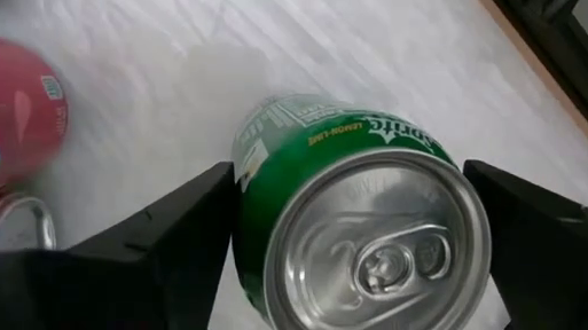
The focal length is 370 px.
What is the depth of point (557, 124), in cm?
23.1
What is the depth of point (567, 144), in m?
0.23
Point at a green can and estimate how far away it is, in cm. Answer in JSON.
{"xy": [351, 217], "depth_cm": 8.1}
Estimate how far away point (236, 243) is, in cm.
9.2
